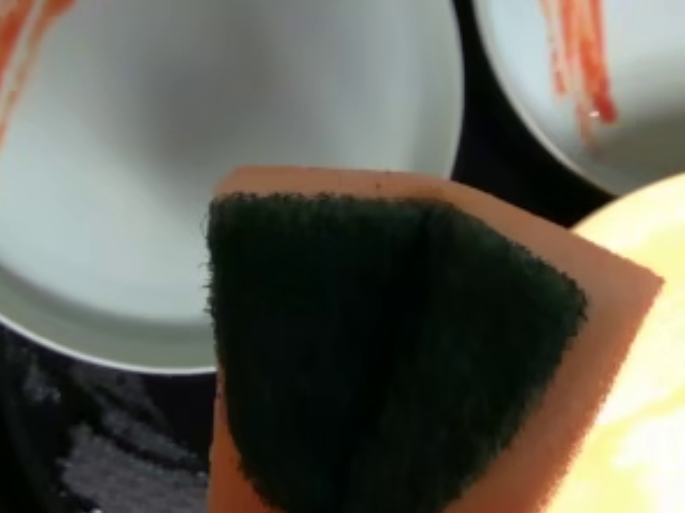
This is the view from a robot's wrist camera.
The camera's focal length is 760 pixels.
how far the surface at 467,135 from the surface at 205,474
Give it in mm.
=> around 153mm
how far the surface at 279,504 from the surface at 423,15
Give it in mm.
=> around 206mm
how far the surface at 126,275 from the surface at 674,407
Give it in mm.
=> around 193mm
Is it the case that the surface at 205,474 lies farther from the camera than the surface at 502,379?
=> yep
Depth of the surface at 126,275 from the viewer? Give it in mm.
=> around 240mm
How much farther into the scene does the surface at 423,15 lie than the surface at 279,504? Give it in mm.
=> around 172mm
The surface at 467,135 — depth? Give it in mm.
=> around 281mm
